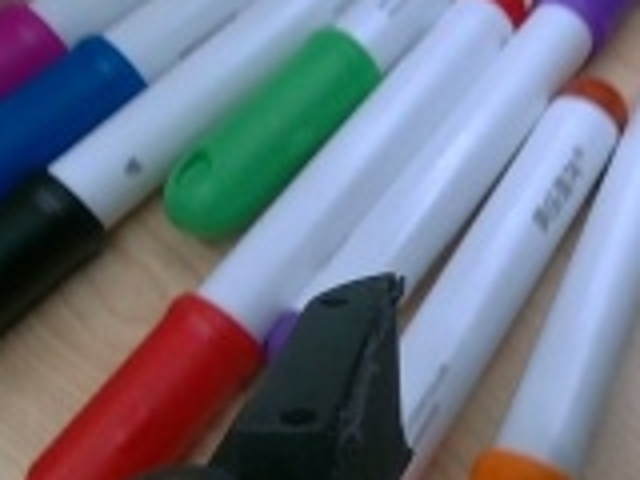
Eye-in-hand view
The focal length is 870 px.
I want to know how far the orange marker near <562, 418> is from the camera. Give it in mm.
Approximately 131mm.
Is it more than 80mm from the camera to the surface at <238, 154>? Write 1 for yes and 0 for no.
1
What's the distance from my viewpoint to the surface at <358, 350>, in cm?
Approximately 8.3cm.
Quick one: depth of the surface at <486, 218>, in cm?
Approximately 14.9cm.
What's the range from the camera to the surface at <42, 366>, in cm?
Approximately 16.4cm.
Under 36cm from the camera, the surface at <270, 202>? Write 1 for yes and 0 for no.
1
